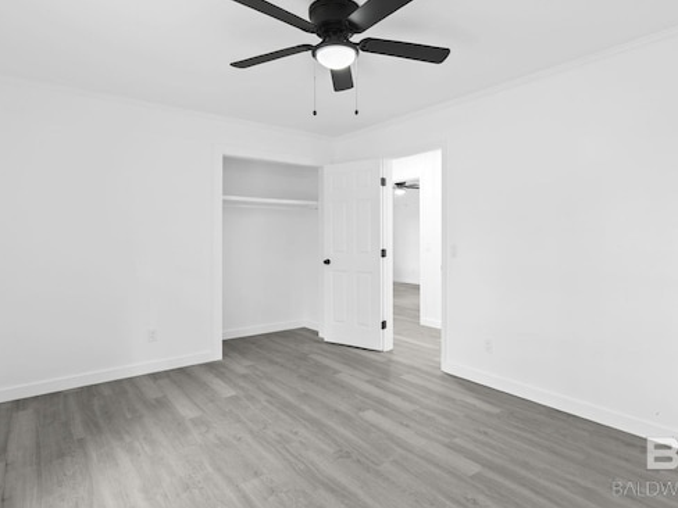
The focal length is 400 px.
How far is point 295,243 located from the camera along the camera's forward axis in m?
5.82

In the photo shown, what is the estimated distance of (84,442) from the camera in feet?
8.98

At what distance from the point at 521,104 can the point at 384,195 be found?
1.76m

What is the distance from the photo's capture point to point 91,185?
3.70 m

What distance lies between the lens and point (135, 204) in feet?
12.9

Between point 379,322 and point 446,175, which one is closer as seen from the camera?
point 446,175

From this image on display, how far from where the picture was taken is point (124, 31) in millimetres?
2540

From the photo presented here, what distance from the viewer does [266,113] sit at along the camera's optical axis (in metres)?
4.24

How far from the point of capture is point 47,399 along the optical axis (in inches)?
136

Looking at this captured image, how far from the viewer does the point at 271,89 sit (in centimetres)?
355

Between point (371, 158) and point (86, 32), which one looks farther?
point (371, 158)

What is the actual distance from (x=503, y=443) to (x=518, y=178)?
2063 millimetres

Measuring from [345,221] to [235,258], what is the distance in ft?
5.17

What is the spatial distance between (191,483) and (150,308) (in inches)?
86.1

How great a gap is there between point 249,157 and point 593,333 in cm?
379

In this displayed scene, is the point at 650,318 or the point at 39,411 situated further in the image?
the point at 39,411

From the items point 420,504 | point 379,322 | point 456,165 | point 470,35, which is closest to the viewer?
point 420,504

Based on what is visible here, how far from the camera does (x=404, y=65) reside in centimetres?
303

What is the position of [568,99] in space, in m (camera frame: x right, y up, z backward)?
(1.77, 1.20, -2.99)

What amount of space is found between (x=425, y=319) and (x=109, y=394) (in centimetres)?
407

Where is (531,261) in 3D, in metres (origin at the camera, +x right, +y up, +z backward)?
(1.60, -0.06, -3.28)

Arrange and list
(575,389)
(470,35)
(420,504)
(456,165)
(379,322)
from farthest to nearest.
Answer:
1. (379,322)
2. (456,165)
3. (575,389)
4. (470,35)
5. (420,504)

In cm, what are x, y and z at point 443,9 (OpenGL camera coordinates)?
(61, 142, -224)
